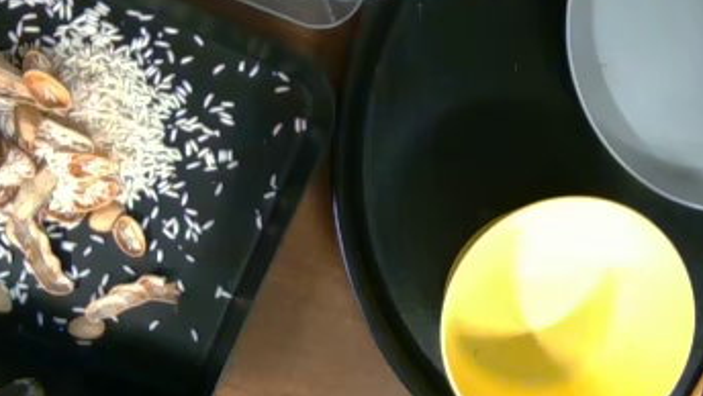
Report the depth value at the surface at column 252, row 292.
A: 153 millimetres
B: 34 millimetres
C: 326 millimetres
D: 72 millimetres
C

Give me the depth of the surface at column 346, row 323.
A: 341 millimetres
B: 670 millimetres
A

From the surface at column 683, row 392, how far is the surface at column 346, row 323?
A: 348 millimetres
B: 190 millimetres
B

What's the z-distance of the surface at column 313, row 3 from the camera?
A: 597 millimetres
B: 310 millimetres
B

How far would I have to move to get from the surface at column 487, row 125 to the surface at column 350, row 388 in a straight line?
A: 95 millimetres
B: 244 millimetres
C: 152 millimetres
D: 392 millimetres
C

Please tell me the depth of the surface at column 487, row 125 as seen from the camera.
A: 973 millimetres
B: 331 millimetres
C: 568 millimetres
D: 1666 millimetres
B

